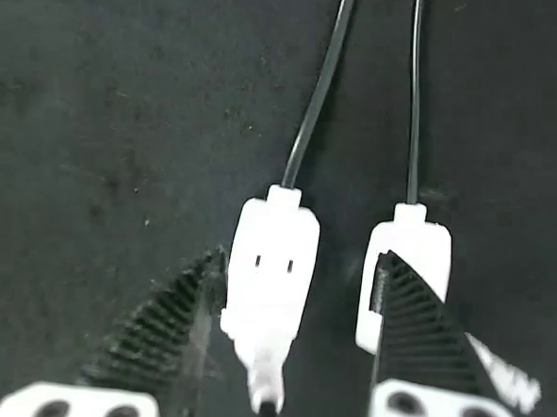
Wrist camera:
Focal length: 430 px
- How far is pixel column 85, row 92 to the white outlet socket at column 270, row 263?
- 91 millimeters
- how far away is the white outlet socket at column 270, row 263 from the camera in this shot
- 156 millimeters
- So how far is pixel column 368, row 128 from pixel column 19, row 137?
- 129 millimeters
- How far does pixel column 321, row 83 lie from the point of view of this shot?
- 157 millimeters
- Check which of pixel column 335, row 318 and pixel column 85, row 92 is farther from the camera.
- pixel column 335, row 318
- Need depth of pixel column 19, row 137 from the camera.
- 154 millimeters
- Distance of pixel column 164, row 0 from the lens?
- 145 millimeters
- Quick one: depth of pixel column 114, row 113?
- 155 millimeters
